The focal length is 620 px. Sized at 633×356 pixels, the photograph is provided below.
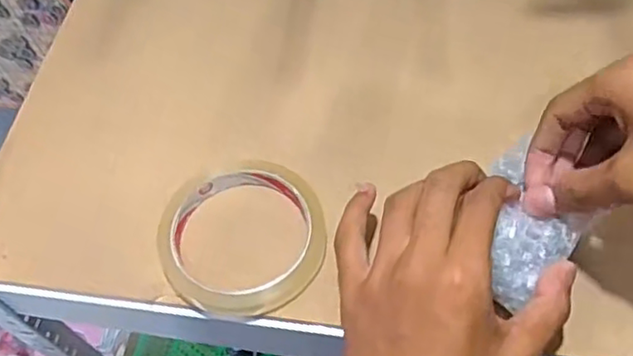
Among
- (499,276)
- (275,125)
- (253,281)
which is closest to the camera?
(499,276)

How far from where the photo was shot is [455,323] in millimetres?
262

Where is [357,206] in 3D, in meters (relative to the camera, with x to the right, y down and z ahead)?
(0.022, 0.015, 0.335)

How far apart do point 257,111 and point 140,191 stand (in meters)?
0.097

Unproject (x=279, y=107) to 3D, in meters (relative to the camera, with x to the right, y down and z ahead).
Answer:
(-0.025, -0.048, 0.426)

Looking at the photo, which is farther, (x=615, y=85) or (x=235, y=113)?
(x=235, y=113)

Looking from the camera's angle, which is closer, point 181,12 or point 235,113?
point 235,113

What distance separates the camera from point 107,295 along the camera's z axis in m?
0.356

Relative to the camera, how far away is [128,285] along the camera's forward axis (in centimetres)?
35.4

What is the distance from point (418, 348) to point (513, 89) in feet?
0.719

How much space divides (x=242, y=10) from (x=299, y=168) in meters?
0.145

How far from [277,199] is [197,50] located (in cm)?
14.1

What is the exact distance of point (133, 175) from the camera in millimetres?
382

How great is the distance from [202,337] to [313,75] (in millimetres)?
191

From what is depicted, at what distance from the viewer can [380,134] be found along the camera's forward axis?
0.414 meters

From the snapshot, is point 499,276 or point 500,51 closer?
point 499,276

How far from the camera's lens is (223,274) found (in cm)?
35.7

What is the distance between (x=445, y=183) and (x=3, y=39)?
20.69 inches

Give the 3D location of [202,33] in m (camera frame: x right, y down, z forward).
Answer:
(-0.084, -0.106, 0.458)

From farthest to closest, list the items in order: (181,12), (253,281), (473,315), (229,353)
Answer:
(229,353), (181,12), (253,281), (473,315)

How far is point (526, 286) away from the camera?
314 mm

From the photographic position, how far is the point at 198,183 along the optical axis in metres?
0.386

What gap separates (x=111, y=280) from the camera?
1.169ft
